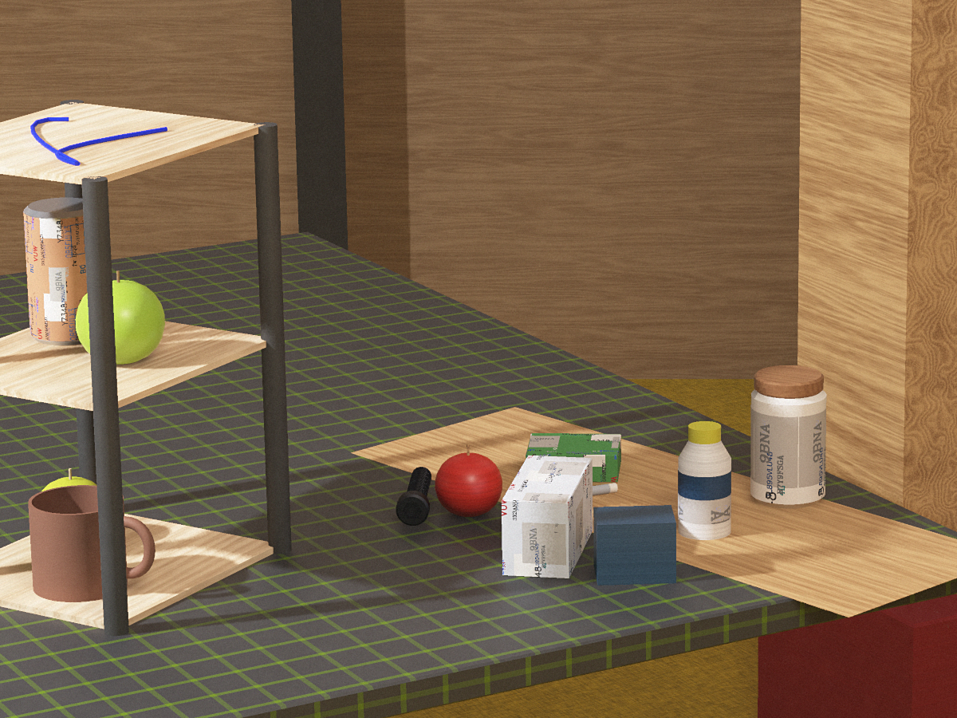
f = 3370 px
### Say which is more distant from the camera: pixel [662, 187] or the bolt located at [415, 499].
pixel [662, 187]

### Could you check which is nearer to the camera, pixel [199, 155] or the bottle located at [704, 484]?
bottle located at [704, 484]

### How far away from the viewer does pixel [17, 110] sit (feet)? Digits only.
21.0

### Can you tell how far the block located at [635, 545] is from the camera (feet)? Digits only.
9.7

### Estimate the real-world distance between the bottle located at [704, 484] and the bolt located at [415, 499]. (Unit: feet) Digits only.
0.9

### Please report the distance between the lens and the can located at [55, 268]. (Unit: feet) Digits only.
9.8

